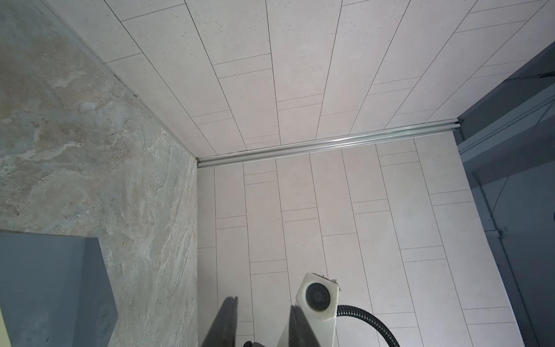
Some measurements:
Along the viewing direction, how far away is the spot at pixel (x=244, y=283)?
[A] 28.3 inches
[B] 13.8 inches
A

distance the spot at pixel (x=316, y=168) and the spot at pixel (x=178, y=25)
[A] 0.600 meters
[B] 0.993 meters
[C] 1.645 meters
A

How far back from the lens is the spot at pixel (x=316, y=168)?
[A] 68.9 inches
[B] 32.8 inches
B

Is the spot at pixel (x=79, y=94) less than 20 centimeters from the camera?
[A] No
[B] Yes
A

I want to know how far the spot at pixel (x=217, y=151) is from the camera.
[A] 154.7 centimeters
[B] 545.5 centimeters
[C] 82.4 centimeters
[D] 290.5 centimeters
C

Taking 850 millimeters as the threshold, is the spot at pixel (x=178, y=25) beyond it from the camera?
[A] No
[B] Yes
A

